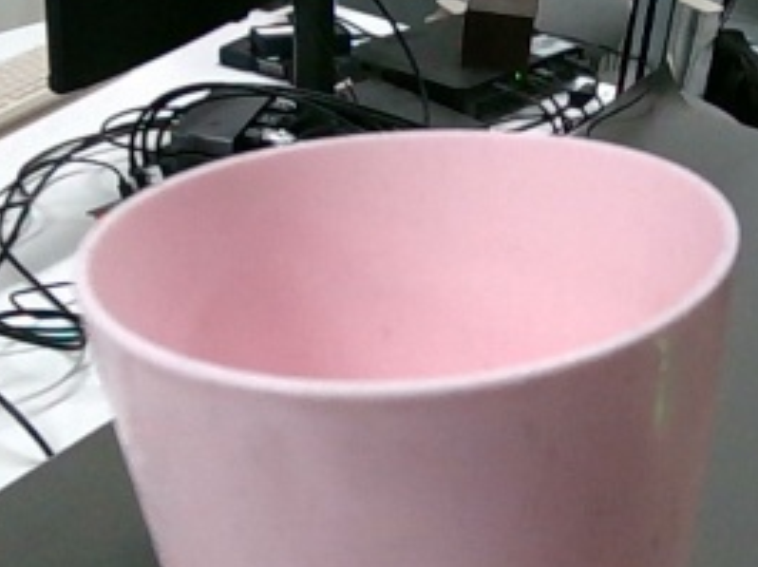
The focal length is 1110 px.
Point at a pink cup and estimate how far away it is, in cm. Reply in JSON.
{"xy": [351, 423], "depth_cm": 8.8}
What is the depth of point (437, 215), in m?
0.149
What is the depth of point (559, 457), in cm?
9.4
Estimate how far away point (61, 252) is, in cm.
94.6
